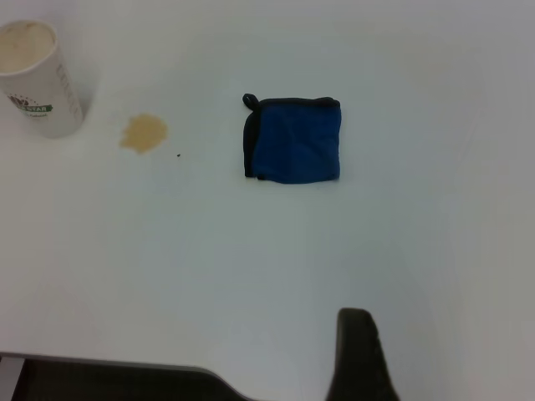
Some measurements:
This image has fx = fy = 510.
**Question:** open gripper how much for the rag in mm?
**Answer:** 110 millimetres

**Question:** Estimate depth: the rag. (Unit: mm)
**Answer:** 577 millimetres

